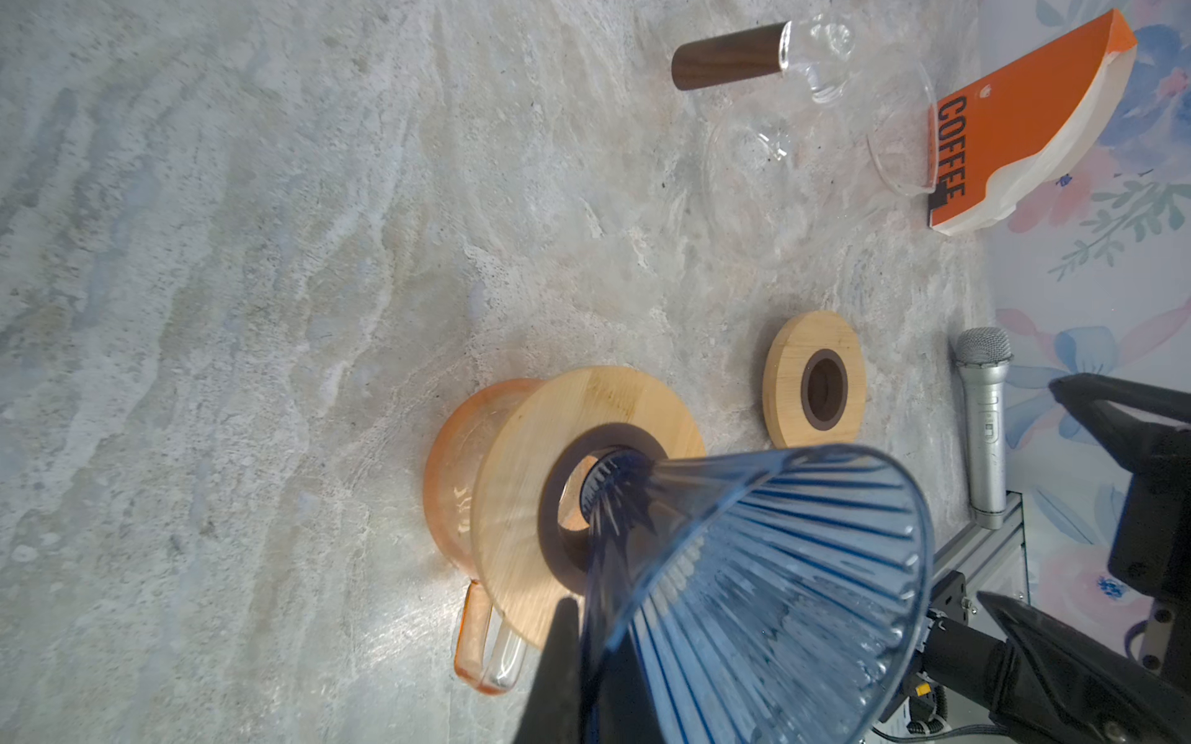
Query: If the brown handle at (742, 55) and the microphone swapped places, would the brown handle end up farther from the camera than it is now?
Result: Yes
Query: Suppose the picture is shown in a mirror. Does the microphone then appear on the right?
Result: No
Query: In a pixel editor, which arrow, left or right, would you hold to drag a marker placed on the microphone over to the brown handle?
Result: Left
Query: Suppose a lens blur is added that grows stronger with distance from the camera. Which of the brown handle or the microphone would be less blurred?
Result: The brown handle
Query: When a scanner sweeps this picture from top to bottom, does it reach the microphone earlier than the brown handle?
Result: No
